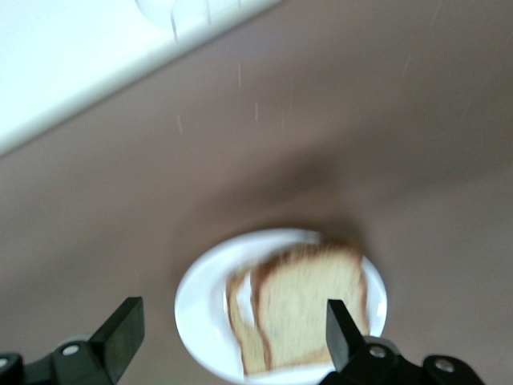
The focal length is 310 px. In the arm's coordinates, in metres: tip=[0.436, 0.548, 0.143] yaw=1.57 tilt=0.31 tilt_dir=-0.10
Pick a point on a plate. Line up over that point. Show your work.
Plate: at (205, 333)
Going straight down, the gripper lands at: (250, 190)
Gap right in the image ~ -0.056 m
Gap up in the image ~ -0.180 m
Image right, in the arm's axes = (cos(yaw), sin(yaw)) = (cos(1.57), sin(1.57)) = (0.001, 1.000)
Image up, in the arm's axes = (-sin(yaw), cos(yaw)) = (-1.000, 0.001)
Move = gap right * image right + gap up * image up = -0.056 * (0.001, 1.000) + (-0.180) * (-1.000, 0.001) = (0.180, -0.056) m
Target = tip + move = (0.436, 0.548) + (0.180, -0.056) = (0.616, 0.492) m
Length of the move = sqrt(0.180**2 + (-0.056)**2) = 0.189 m
Lined up before moving (within 0.02 m)? 0.189 >= 0.02, so no
